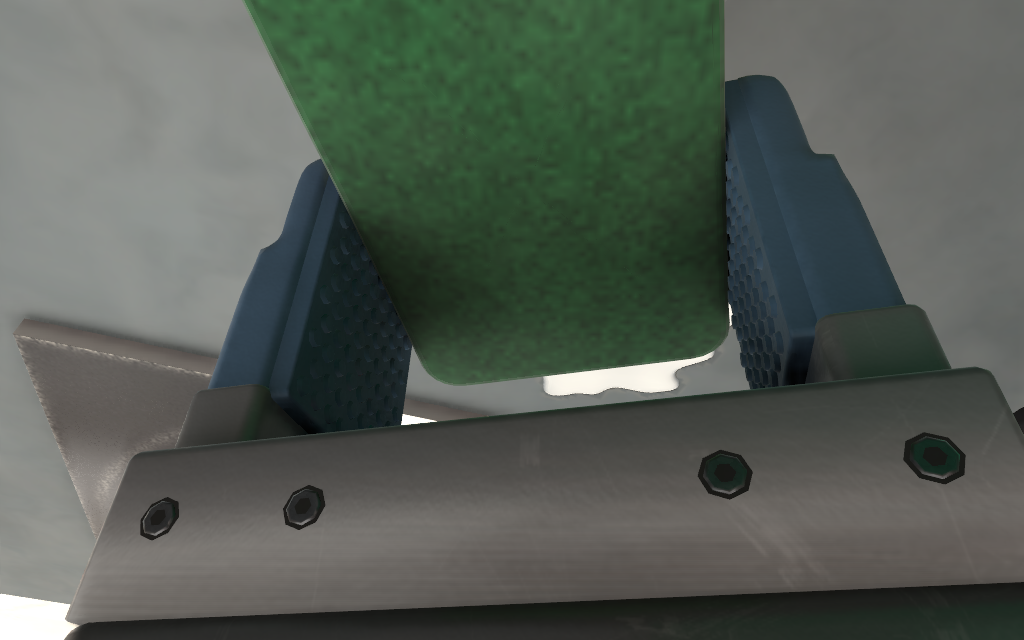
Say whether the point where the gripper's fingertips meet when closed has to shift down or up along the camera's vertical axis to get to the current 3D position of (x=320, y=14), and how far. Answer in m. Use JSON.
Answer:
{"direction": "up", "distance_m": 0.018}

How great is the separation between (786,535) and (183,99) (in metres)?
0.189

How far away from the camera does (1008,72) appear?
0.545 feet

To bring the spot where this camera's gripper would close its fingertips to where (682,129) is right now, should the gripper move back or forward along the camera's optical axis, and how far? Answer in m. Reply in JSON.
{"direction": "back", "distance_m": 0.030}

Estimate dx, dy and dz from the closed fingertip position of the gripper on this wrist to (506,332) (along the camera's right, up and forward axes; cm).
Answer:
(-0.8, -2.7, 0.2)

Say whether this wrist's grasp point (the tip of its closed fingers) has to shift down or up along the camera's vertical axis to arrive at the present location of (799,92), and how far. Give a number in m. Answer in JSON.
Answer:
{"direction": "up", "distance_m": 0.036}

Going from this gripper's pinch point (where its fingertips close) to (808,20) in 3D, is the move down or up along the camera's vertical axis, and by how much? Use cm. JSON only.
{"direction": "up", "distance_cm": 4.9}

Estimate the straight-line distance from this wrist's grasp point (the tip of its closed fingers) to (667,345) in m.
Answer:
0.038

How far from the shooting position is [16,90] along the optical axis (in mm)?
183

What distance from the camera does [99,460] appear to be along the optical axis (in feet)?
1.036

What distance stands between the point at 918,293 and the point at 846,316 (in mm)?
179

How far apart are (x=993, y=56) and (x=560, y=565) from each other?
0.586ft

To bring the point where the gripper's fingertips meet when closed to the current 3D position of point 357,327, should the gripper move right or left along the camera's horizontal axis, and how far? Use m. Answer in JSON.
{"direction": "left", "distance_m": 0.033}

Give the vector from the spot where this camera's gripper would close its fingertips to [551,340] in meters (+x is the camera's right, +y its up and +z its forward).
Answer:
(0.002, -0.028, 0.003)

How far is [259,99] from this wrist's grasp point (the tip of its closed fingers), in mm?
100

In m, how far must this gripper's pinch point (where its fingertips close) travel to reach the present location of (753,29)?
0.078

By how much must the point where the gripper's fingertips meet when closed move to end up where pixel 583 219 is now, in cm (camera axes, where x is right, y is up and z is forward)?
(0.6, -0.7, -1.8)

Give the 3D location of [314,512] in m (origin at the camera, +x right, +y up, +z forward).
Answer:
(-0.021, -0.020, 0.069)

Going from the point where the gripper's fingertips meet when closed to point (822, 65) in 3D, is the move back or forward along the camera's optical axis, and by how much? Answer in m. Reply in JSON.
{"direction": "forward", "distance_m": 0.038}

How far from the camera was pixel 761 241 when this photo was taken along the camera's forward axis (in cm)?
8.7
